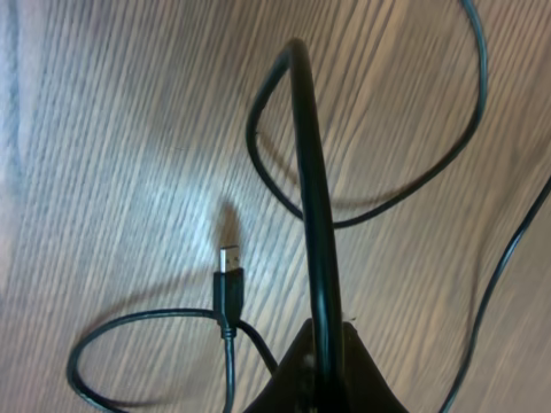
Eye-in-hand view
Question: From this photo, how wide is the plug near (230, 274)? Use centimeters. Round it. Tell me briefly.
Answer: The real-world width of the plug near (230, 274) is close to 2 centimetres.

